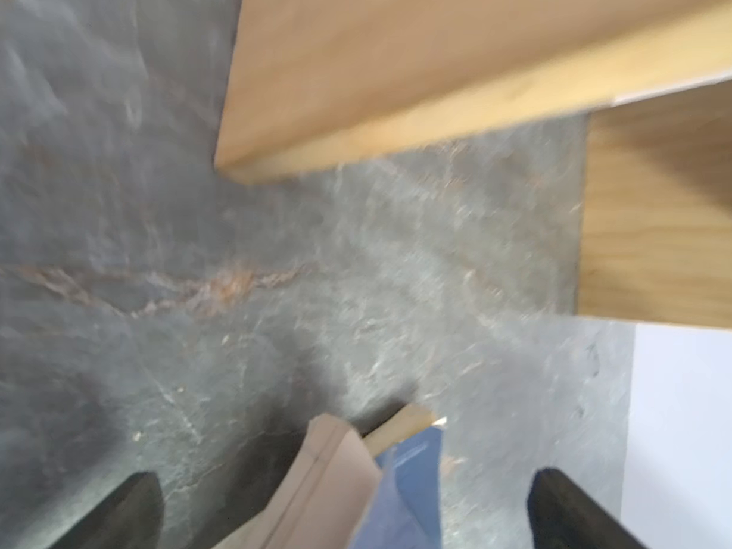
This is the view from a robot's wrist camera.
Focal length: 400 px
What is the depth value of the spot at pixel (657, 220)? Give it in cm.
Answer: 38.2 cm.
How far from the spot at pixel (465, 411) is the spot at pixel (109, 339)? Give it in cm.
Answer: Just about 20.1 cm.
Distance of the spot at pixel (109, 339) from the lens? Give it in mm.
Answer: Maybe 101 mm.
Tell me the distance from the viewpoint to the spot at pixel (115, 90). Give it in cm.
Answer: Roughly 10.1 cm from the viewpoint.
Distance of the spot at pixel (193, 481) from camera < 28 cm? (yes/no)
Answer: Yes.
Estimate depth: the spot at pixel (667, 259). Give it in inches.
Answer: It's 14.6 in away.
